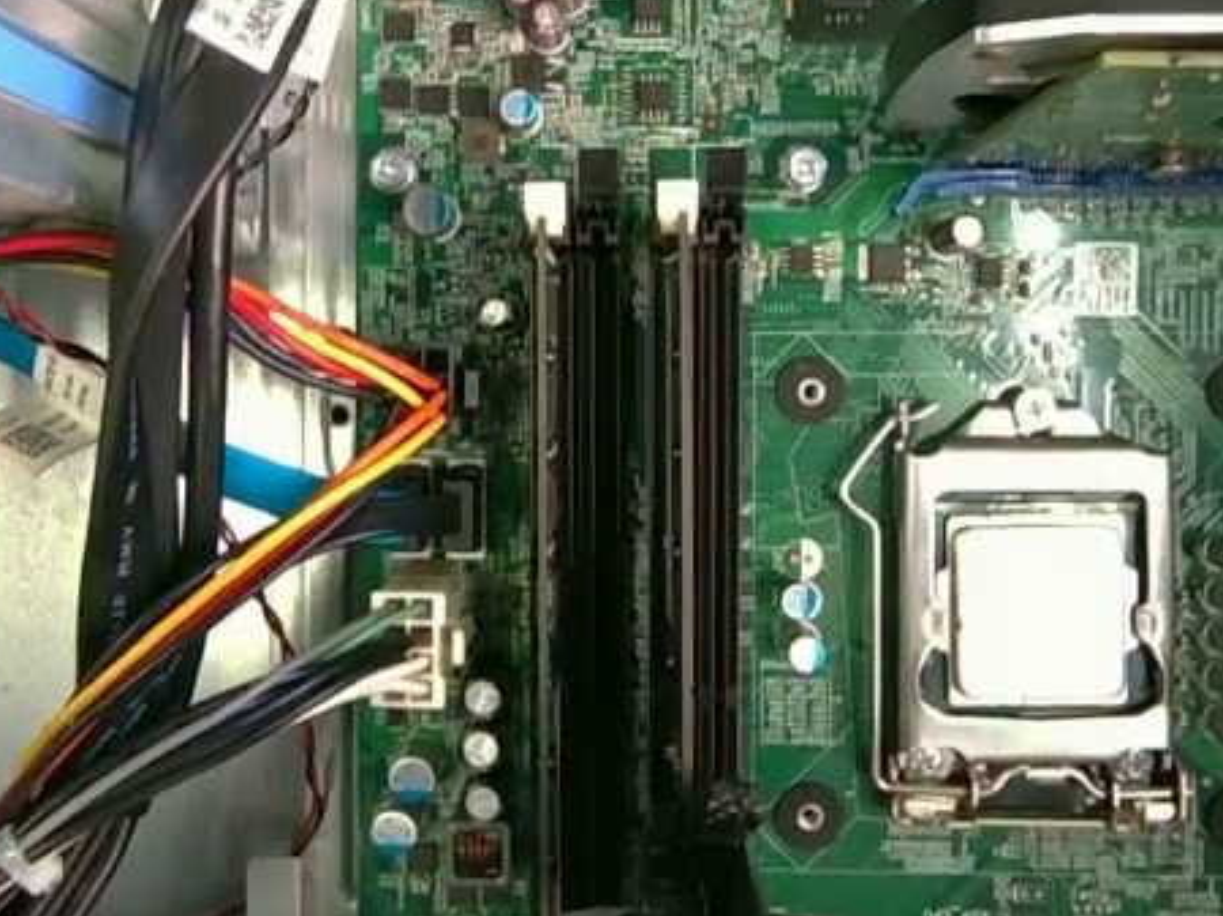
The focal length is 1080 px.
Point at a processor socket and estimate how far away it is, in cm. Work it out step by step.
Location: (1028, 631)
Edges: (1029, 818), (1045, 405)
Apparent span = √((1045 - 1029)² + (818 - 405)²) = 413 px
Actual span ≈ 7.2 cm
Depth = focal length · actual span / apparent span = 1080 · 7.2 / 413 = 18.8 cm
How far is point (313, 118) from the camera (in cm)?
18.8
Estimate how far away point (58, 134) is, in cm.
12.6
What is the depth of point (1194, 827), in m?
0.19
